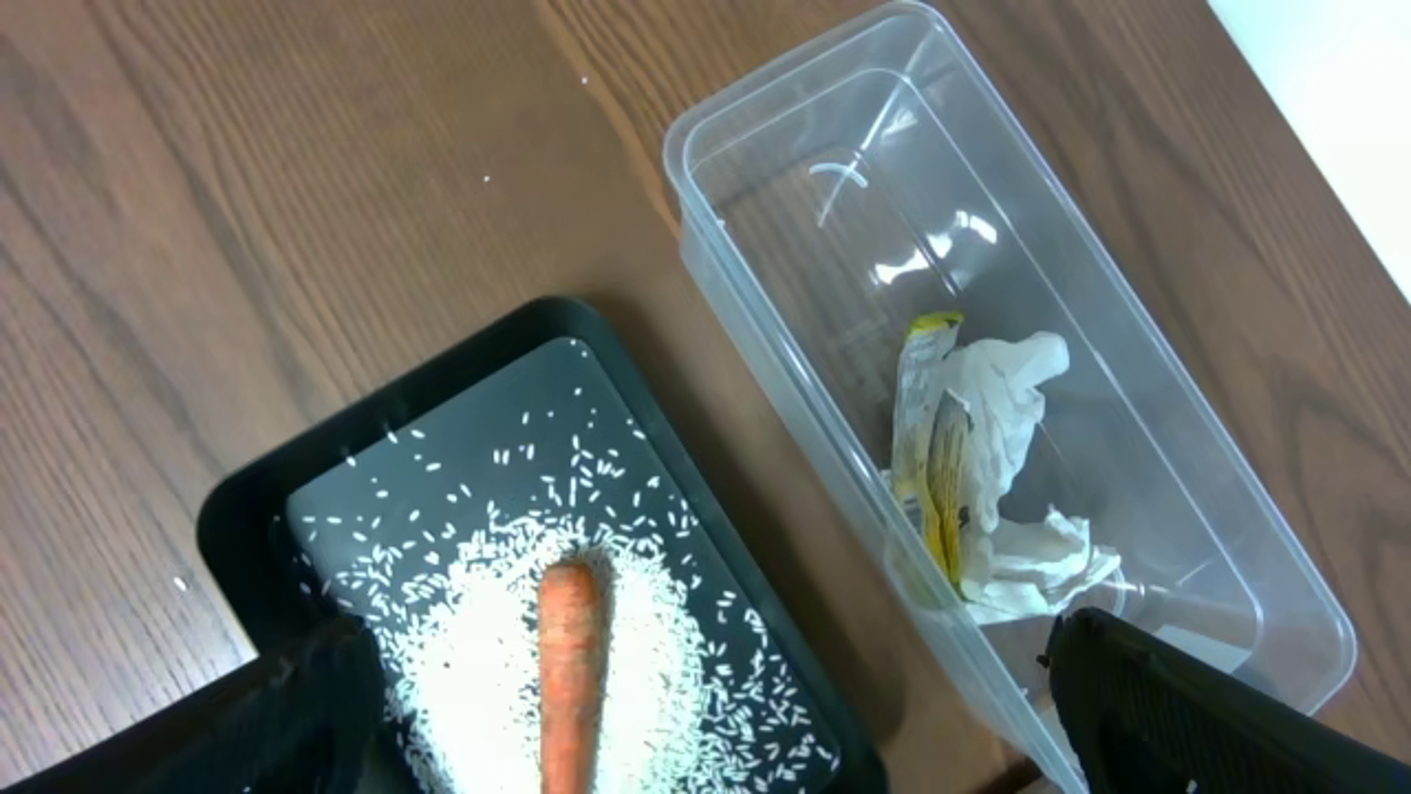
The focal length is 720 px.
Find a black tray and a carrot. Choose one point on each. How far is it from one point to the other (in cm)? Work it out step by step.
Black tray: pixel (256, 548), depth ≈ 31.6 cm
Carrot: pixel (569, 603), depth ≈ 31.2 cm
Offset across the image ≈ 14.3 cm
Depth offset = 31.6 - 31.2 = 0.4 cm
Total distance = sqrt(offset across the image^2 + depth offset^2) = sqrt(14.3^2 + 0.4^2) = 14.3 cm
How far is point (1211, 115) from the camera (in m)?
0.416
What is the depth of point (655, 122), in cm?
37.2
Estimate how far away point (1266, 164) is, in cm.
41.5
